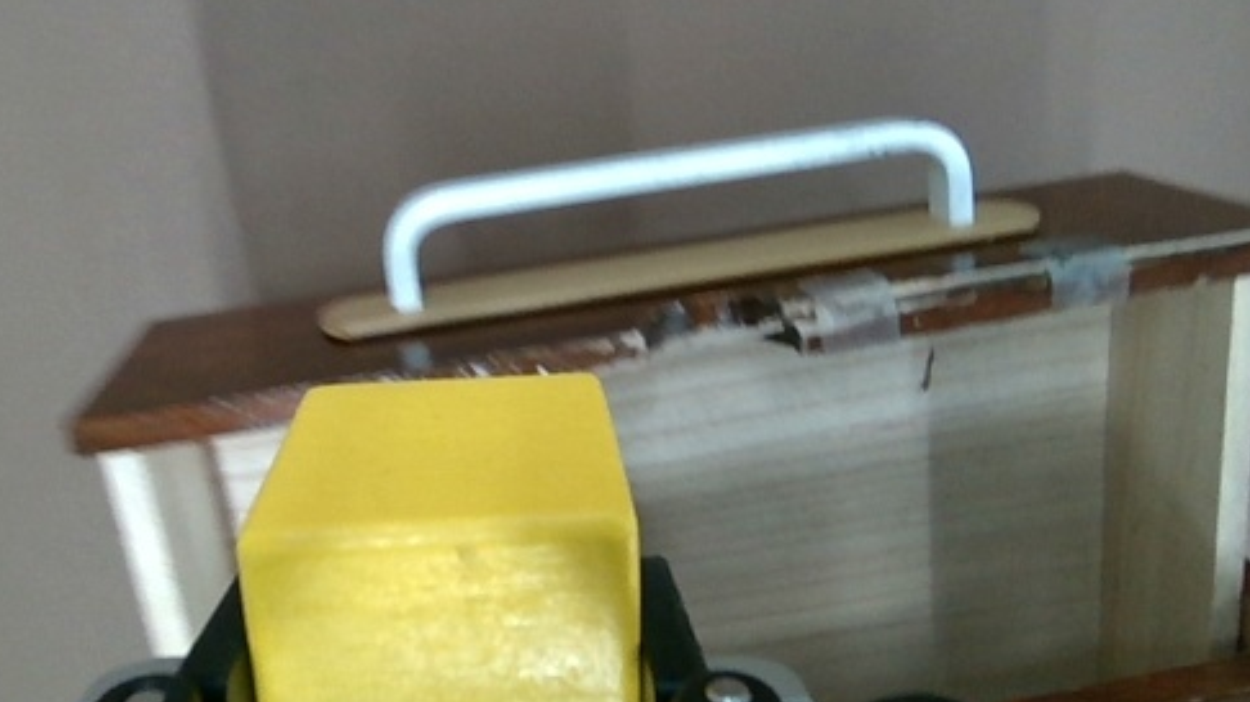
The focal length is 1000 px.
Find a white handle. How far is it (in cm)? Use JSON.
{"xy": [657, 171], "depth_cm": 26.6}
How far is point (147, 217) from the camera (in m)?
0.403
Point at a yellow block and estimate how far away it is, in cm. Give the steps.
Position in the image: (441, 541)
Edges: (247, 622), (635, 606)
Apparent size = sqrt((635 - 247)^2 + (622 - 606)^2) = 388 px
Real size: about 4.9 cm
Distance = focal length * real size / apparent size = 1000 * 4.9 / 388 = 12.6 cm
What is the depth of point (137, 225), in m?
0.403
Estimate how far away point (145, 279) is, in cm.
41.0
